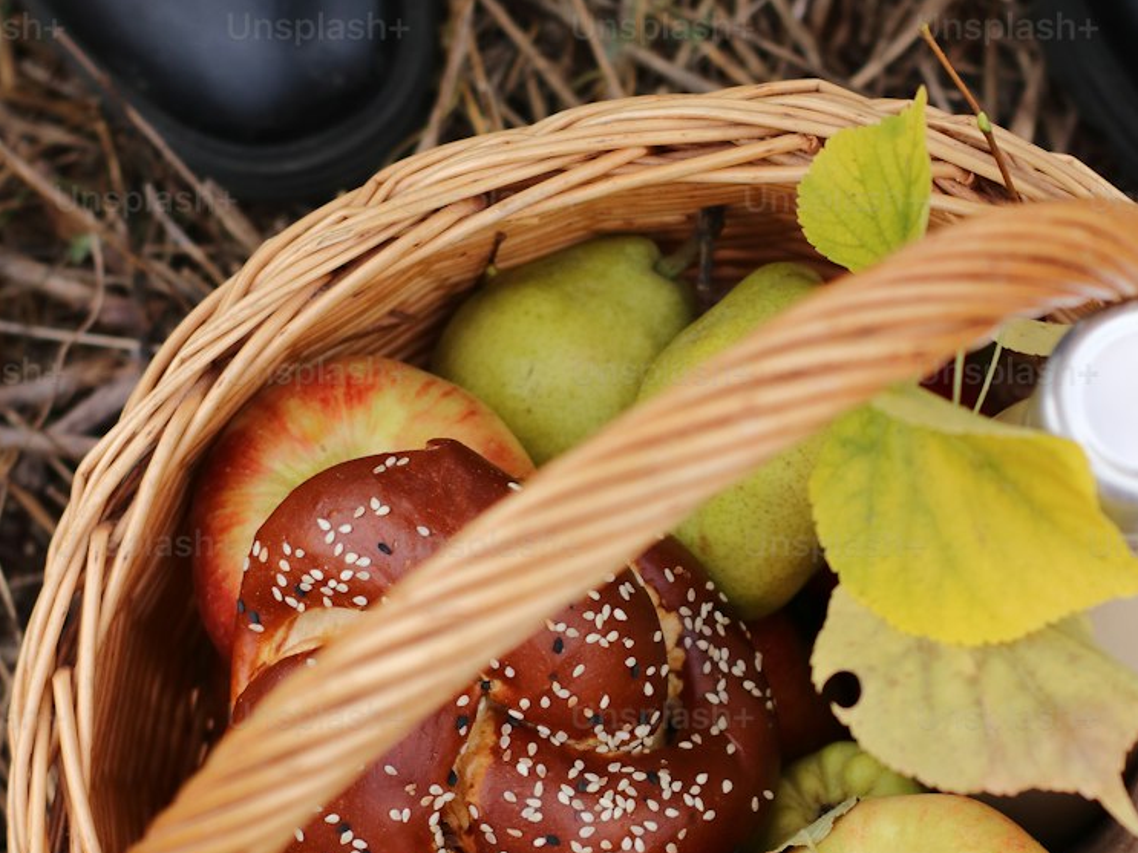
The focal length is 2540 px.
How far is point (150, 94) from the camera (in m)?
0.80
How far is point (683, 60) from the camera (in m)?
0.84
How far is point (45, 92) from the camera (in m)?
0.83
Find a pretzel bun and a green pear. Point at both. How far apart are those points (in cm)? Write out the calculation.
Pretzel bun: pixel (507, 749), depth ≈ 60.1 cm
Green pear: pixel (769, 496), depth ≈ 63.9 cm
Offset across the image ≈ 8.8 cm
Depth offset = 63.9 − 60.1 = 3.8 cm
Total distance = √(offset across the image² + depth offset²) = √(8.8² + 3.8²) = 9.6 cm
